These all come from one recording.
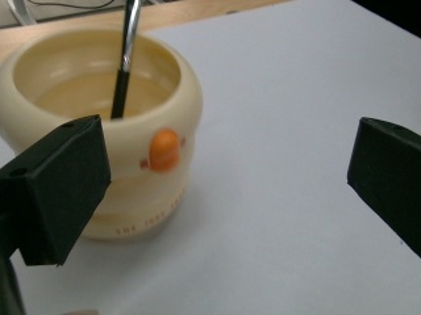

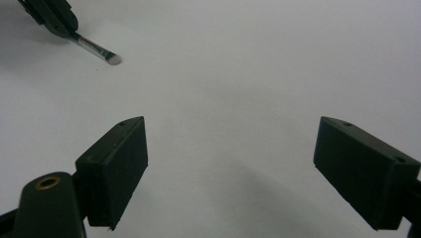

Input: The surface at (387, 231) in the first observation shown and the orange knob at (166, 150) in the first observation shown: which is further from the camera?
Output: the surface at (387, 231) in the first observation shown
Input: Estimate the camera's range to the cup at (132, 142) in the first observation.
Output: about 12.2 centimeters
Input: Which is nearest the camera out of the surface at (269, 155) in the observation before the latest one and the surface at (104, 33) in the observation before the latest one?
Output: the surface at (104, 33) in the observation before the latest one
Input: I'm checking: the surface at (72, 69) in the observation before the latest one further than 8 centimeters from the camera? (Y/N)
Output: Y
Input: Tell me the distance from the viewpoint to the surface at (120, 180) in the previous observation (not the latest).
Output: about 13.3 centimeters
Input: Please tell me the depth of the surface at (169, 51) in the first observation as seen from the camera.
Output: about 16.2 centimeters
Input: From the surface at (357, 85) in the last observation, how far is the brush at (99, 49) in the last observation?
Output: about 23.1 centimeters
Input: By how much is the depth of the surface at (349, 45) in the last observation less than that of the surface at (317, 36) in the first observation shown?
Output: 23.1 centimeters
